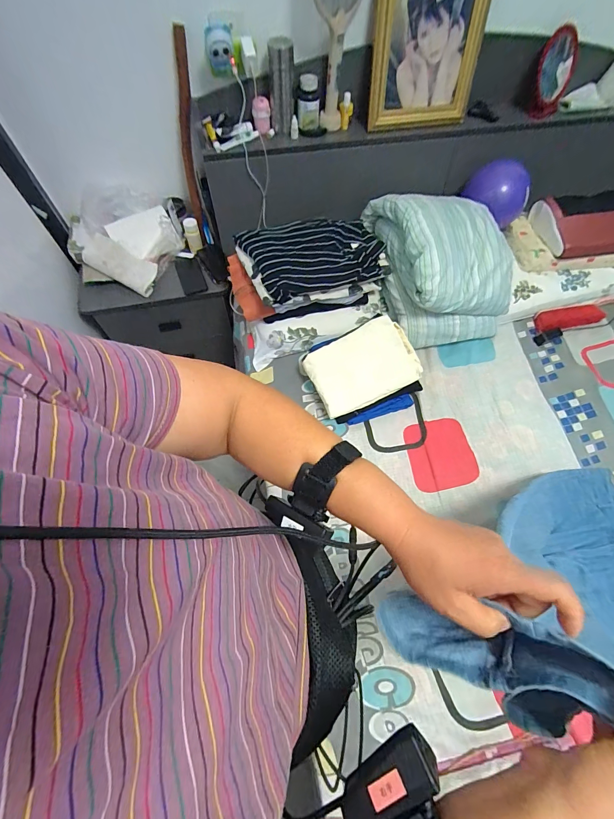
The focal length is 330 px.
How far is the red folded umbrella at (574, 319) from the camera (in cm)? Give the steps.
Opposite edges: (534, 324), (604, 312)
True size: about 25.0 cm
Apparent size = sqrt((604 - 534)^2 + (324 - 312)^2) = 71 px
Distance from the camera = focal length * true size / apparent size = 330 * 25.0 / 71 = 116.2 cm
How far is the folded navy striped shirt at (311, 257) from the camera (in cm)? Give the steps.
Opposite edges: (246, 272), (384, 243)
True size: about 40.8 cm
Apparent size = sqrt((384 - 246)^2 + (272 - 243)^2) = 141 px
Distance from the camera = focal length * true size / apparent size = 330 * 40.8 / 141 = 95.5 cm
